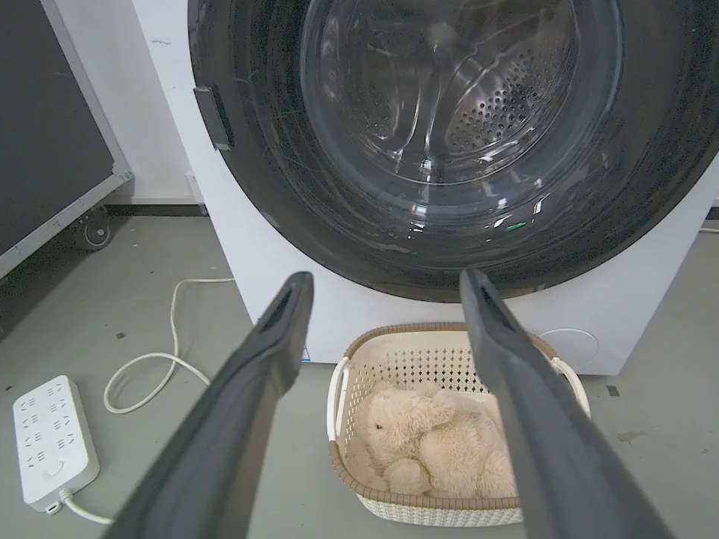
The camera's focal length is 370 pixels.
What distance is pixel <296, 156> from the camera at?
Answer:
40.4 cm.
I need to know which is nearer the camera, pixel <361, 506> or pixel <99, 258>.
Answer:
Pixel <361, 506>.
Please report the distance between the lens and pixel <110, 152>.
Answer:
109.2 cm.
How far from pixel <99, 258> is pixel <296, 156>?
Answer:
98.0 cm.
Which of pixel <333, 502> and pixel <713, 171> is at the front, depth-wise?
Answer:
Pixel <713, 171>.
how far between pixel <110, 152> and pixel <713, 171>
Answer:
133.8 cm.
